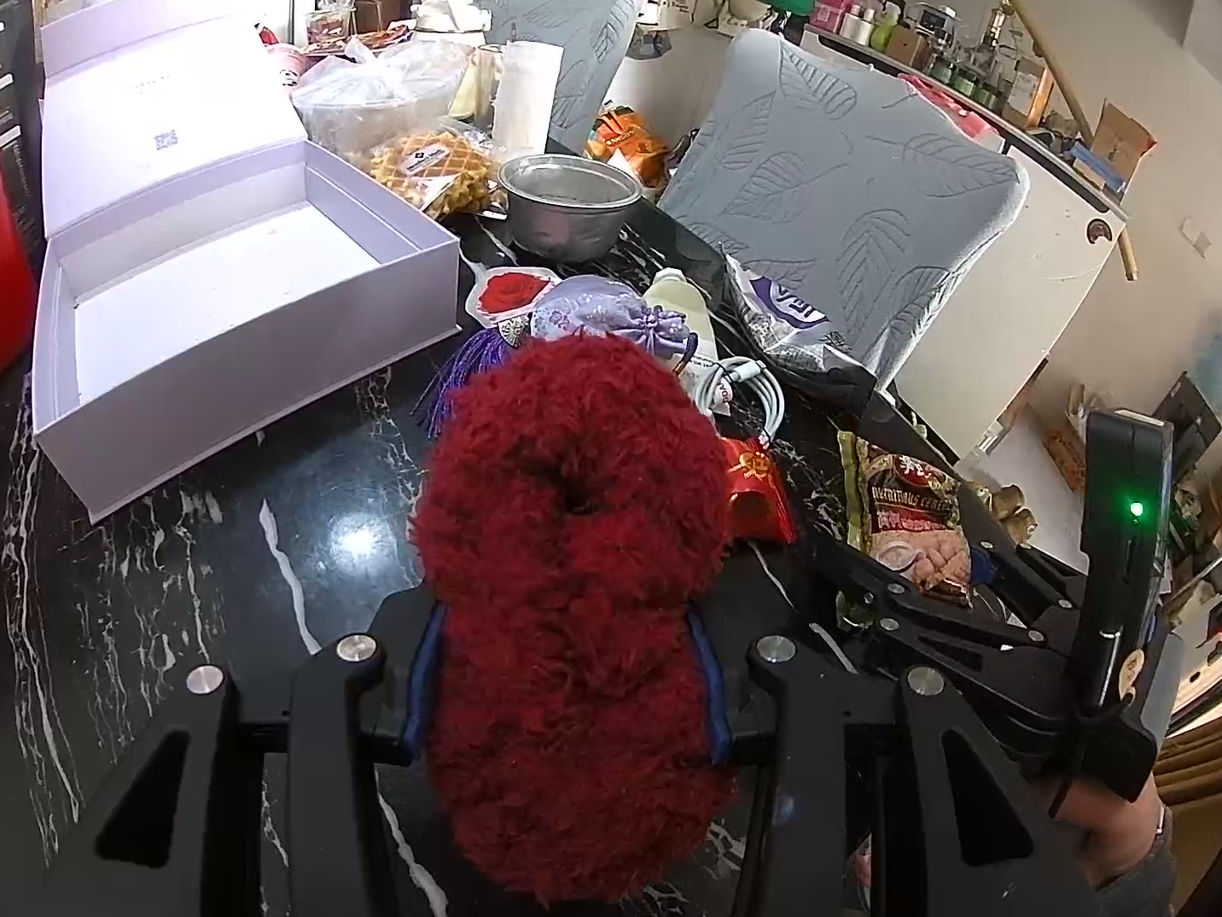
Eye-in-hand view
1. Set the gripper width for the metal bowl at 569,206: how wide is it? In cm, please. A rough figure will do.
8
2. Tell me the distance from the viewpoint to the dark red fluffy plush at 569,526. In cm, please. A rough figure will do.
8
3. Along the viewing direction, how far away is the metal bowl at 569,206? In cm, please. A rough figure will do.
30
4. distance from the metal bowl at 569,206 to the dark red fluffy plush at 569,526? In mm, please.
258
